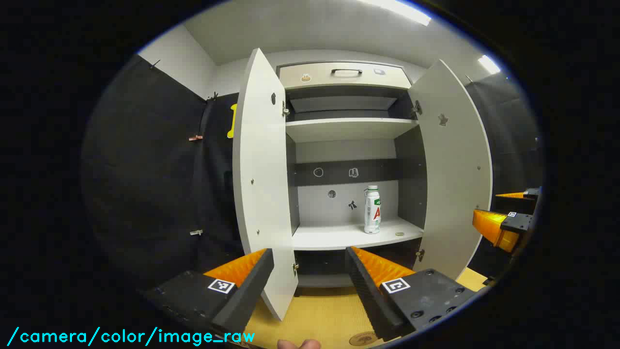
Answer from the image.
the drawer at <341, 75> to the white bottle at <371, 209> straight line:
0.584 m
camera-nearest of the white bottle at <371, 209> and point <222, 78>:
the white bottle at <371, 209>
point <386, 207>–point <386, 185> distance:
0.127 m
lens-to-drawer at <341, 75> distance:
0.455 m
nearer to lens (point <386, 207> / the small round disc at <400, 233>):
the small round disc at <400, 233>
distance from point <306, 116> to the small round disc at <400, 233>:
0.744 m
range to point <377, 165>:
0.713 m
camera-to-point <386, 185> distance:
0.707 m
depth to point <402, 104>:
0.516 m
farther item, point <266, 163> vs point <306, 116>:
point <306, 116>
